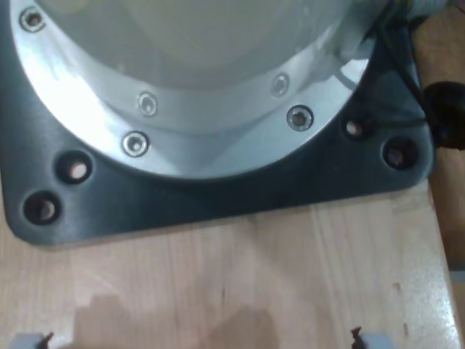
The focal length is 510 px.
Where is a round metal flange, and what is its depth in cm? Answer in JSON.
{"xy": [196, 147], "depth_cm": 16.5}
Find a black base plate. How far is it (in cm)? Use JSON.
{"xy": [339, 166], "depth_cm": 17.6}
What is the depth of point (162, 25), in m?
0.11
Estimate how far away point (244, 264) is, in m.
0.18
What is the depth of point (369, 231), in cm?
18.0
